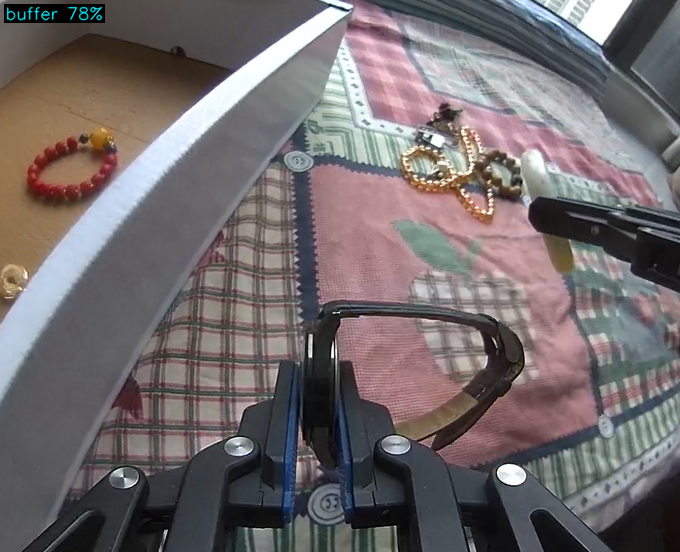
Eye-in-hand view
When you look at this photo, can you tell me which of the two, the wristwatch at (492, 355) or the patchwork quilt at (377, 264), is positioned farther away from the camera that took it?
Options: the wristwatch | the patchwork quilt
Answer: the patchwork quilt
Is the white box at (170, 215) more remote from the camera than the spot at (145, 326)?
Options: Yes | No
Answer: No
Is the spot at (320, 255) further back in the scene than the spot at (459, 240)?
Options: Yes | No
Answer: No
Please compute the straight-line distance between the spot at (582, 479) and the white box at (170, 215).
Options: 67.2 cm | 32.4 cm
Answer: 32.4 cm
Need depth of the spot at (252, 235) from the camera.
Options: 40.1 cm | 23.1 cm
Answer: 23.1 cm
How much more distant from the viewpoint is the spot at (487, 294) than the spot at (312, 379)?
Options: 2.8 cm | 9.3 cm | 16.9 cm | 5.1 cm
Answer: 16.9 cm
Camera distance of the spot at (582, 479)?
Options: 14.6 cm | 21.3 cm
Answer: 21.3 cm
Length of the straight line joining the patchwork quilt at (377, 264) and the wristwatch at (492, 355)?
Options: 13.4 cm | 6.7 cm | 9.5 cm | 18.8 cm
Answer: 13.4 cm
